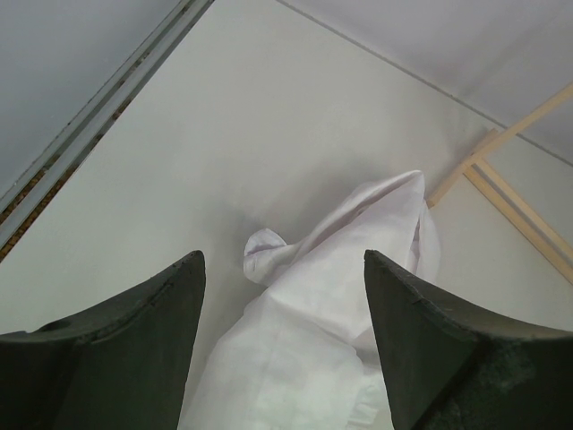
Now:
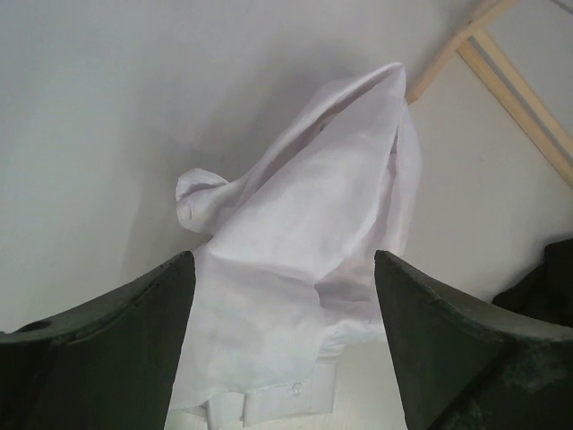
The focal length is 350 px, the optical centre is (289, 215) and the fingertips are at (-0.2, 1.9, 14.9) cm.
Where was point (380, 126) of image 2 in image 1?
[406, 211]
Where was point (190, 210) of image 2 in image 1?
[254, 264]
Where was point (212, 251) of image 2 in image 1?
[271, 294]
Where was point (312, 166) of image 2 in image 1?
[353, 236]
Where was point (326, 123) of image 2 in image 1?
[363, 209]
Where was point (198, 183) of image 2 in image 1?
[262, 244]
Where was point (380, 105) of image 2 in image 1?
[405, 197]
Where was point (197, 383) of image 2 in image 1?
[245, 414]
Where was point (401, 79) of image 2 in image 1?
[421, 181]
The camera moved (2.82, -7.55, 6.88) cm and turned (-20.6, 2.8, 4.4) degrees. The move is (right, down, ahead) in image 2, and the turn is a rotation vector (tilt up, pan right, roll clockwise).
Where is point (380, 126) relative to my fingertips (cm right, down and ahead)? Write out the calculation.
Same point in image 1: (406, 211)
Lens distortion: small
With the camera's turn undone = (406, 211) rotated by (20.6, -2.8, -4.4) degrees = (390, 71)
Shift in y = 71 - 126 = -55 px
Pixels from centre = 71 - 215 = -144 px
Depth = (focal length · move down - pixels from centre · move ahead) / shift = (350 · (-7.55) - (-144) · 6.88) / (-55) = (-2642.5 - (-990.72)) / (-55) = -1651.78 / (-55) = 30.0 cm
Right of the camera = (x - centre x) · depth / focal length = (380 - 289) · 30.0 / 350 = 7.8 cm
Down from the camera = (y - centre y) · depth / focal length = (126 - 215) · 30.0 / 350 = -7.6 cm
From the fingertips = (right, down, depth) - fingertips = (7.8, -7.6, 30.0) - (-0.2, 1.9, 14.9) = (8.0, -9.5, 15.1) cm
Between the fingers? no
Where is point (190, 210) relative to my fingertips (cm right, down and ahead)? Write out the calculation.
Same point in image 1: (254, 264)
Lens distortion: small
With the camera's turn undone = (254, 264) rotated by (20.6, -2.8, -4.4) degrees = (235, 140)
Shift in y = 140 - 210 = -70 px
Pixels from centre = 140 - 215 = -75 px
Depth = (focal length · move down - pixels from centre · move ahead) / shift = (350 · (-7.55) - (-75) · 6.88) / (-70) = (-2642.5 - (-516)) / (-70) = -2126.5 / (-70) = 30.4 cm
Right of the camera = (x - centre x) · depth / focal length = (190 - 289) · 30.4 / 350 = -8.6 cm
Down from the camera = (y - centre y) · depth / focal length = (210 - 215) · 30.4 / 350 = -0.4 cm
From the fingertips = (right, down, depth) - fingertips = (-8.6, -0.4, 30.4) - (-0.2, 1.9, 14.9) = (-8.4, -2.3, 15.5) cm
Between the fingers? no
